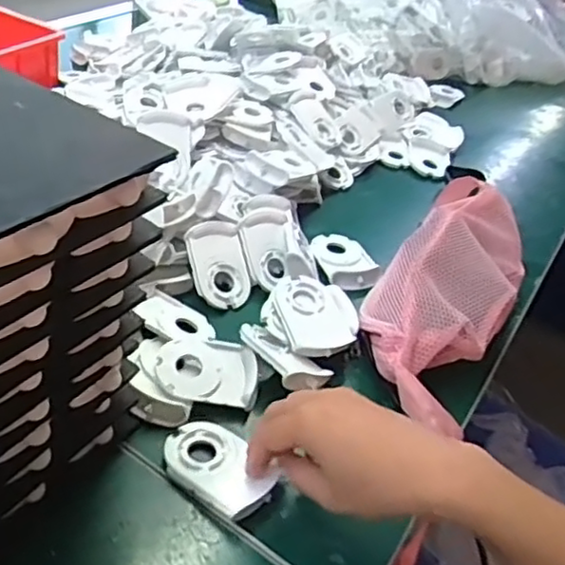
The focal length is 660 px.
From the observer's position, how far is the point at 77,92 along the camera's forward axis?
2.508 ft

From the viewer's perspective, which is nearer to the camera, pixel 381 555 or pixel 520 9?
pixel 381 555

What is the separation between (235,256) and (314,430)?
0.267m

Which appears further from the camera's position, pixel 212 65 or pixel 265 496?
pixel 212 65

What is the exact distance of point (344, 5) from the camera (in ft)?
3.845

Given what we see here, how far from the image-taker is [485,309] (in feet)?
1.939

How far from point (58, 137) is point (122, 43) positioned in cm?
75.8

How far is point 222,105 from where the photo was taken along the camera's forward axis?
29.51 inches

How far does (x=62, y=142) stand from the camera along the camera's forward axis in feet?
1.110

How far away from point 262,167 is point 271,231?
0.271 ft

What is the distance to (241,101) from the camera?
804 millimetres

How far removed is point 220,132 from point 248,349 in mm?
315

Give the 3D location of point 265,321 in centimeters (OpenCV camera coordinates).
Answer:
(-1.6, 3.4, 59.1)

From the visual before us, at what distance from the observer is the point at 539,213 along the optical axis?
85.0 cm

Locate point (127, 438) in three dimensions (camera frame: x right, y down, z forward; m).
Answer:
(-0.118, 0.118, 0.501)

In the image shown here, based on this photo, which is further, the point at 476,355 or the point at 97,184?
the point at 476,355

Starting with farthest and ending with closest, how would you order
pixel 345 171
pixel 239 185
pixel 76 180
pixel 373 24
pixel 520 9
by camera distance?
1. pixel 520 9
2. pixel 373 24
3. pixel 345 171
4. pixel 239 185
5. pixel 76 180

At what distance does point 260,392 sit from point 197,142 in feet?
1.067

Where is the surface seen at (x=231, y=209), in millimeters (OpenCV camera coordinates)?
(-55, -78, 693)

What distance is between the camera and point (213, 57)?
3.015 ft

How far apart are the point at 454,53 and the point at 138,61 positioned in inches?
22.49

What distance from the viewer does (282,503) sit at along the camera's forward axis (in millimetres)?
472

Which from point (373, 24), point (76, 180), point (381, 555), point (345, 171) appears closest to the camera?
point (76, 180)
